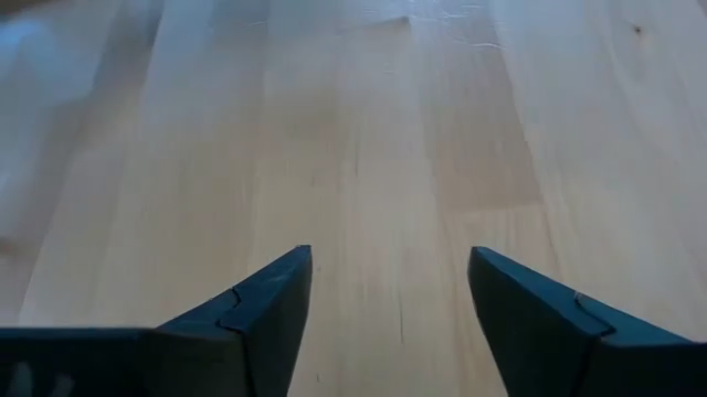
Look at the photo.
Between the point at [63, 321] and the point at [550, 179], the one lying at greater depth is the point at [63, 321].
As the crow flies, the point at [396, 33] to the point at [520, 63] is 7.4 centimetres.
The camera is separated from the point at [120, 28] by 28.6 centimetres.
